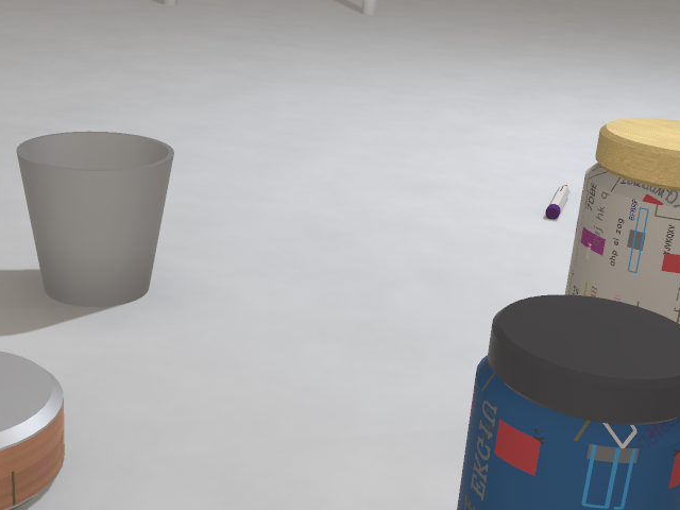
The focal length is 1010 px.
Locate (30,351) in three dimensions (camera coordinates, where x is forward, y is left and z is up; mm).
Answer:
(501, 155, -48)

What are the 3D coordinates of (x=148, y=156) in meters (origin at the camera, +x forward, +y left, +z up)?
(0.589, 0.112, 0.058)

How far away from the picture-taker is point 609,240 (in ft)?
1.291

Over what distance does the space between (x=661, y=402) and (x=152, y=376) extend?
0.865 feet

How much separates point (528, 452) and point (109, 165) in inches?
14.42

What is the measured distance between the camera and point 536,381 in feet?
1.001

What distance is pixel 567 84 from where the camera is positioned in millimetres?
1361

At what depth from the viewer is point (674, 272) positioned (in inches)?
15.10

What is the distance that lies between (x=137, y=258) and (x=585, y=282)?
258 mm

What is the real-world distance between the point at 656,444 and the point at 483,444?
53 millimetres

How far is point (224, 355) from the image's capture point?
51.5cm

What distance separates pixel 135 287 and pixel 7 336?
79 millimetres

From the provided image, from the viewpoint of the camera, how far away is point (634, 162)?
0.382 m

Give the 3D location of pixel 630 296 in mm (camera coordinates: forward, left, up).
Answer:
(392, -111, -16)

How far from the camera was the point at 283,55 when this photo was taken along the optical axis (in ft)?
4.641

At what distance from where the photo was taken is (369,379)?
1.648ft

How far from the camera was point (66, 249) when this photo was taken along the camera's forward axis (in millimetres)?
541
